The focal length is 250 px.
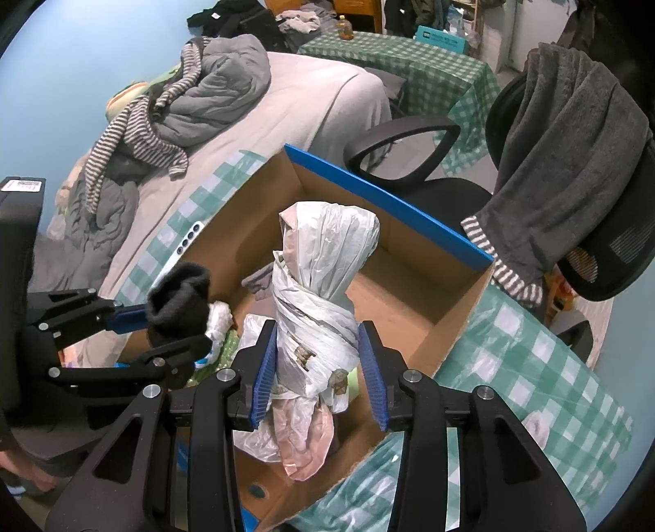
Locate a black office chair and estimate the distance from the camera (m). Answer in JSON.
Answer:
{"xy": [409, 143], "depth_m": 1.210}

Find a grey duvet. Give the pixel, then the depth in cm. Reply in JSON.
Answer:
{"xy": [221, 90], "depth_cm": 71.7}

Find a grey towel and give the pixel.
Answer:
(564,156)

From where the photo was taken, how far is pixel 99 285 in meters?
0.743

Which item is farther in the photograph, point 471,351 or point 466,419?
point 471,351

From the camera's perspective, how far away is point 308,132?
0.790m

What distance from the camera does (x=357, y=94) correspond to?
32.27 inches

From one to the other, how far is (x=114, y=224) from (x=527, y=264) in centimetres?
132.4

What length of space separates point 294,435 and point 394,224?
186 millimetres

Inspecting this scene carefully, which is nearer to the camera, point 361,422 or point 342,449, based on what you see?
point 342,449

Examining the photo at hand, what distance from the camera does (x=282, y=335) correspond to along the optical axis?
107 millimetres

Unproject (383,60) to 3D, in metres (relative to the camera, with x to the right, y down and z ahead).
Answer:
(0.368, -1.126, 1.014)

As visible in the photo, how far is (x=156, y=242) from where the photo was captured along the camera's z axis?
0.376 meters

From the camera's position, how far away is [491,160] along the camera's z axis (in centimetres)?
105.4

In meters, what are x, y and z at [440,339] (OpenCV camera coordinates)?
(0.098, 0.059, 0.177)

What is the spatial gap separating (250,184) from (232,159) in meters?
0.224

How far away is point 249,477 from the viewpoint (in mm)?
192

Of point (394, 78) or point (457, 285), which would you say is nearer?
point (457, 285)

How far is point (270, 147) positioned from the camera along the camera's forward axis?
2.533 ft

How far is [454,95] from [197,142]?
48.79 inches
